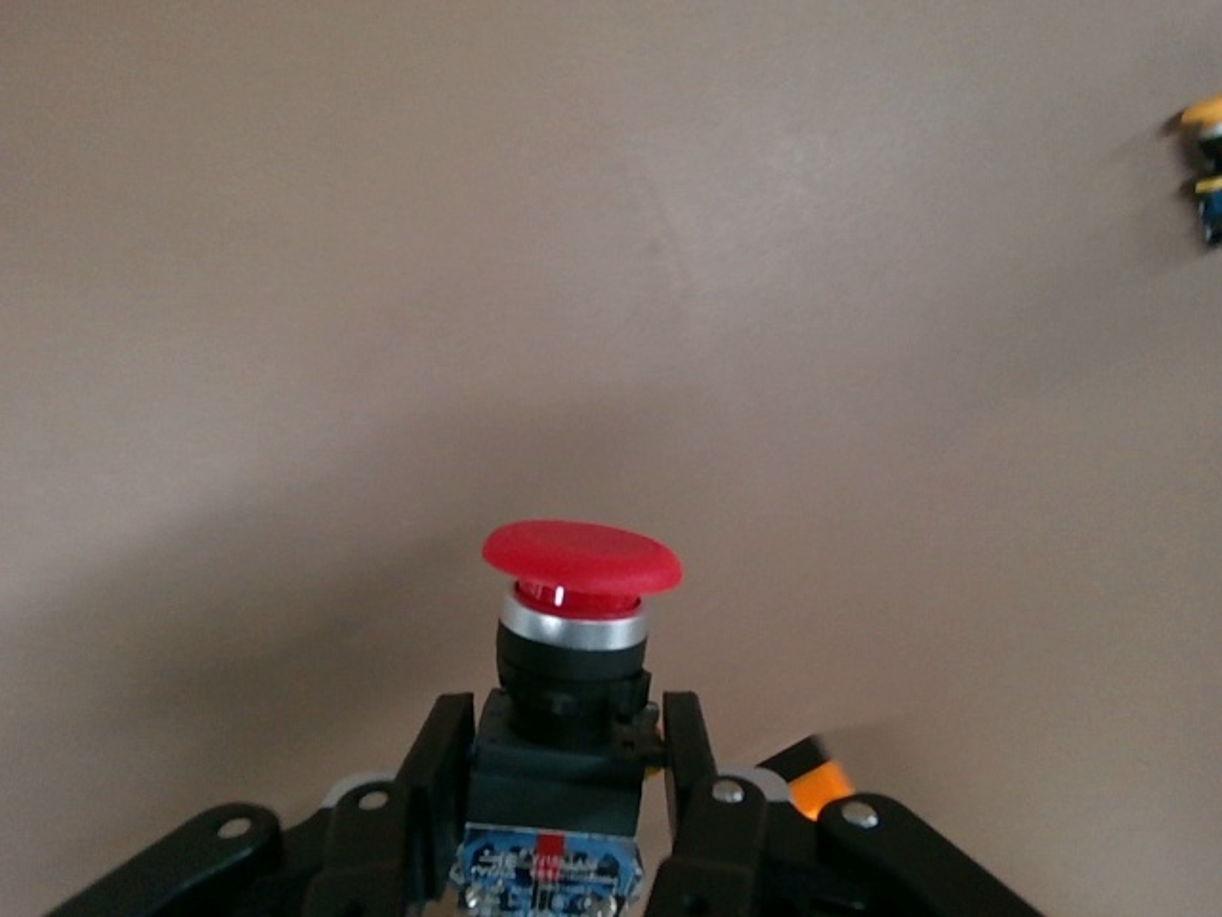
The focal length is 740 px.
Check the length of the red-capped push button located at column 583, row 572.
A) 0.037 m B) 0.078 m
A)
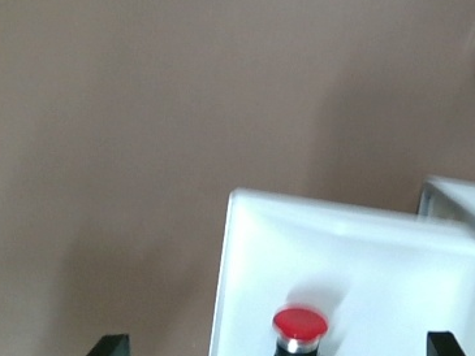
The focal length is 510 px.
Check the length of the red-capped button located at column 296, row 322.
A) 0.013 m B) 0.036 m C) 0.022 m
B)
